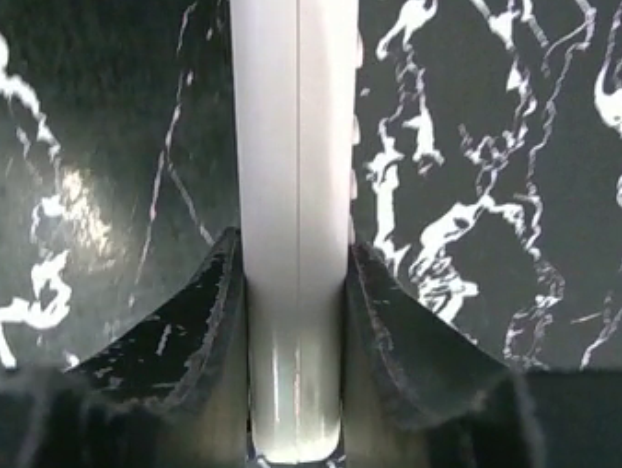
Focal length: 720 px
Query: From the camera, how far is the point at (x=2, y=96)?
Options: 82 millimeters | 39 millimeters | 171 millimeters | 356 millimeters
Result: 171 millimeters
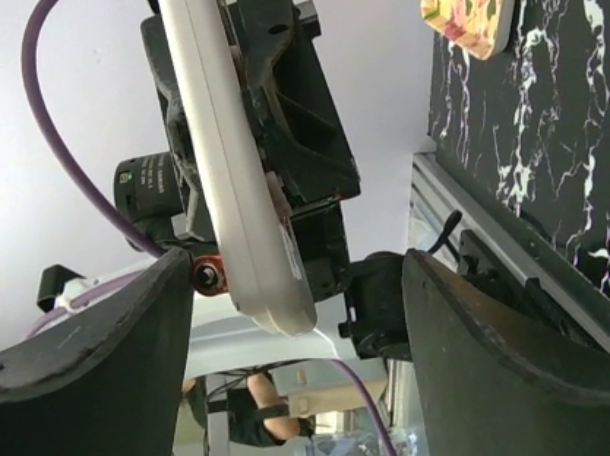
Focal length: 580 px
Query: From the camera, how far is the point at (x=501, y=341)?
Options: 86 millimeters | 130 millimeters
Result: 86 millimeters
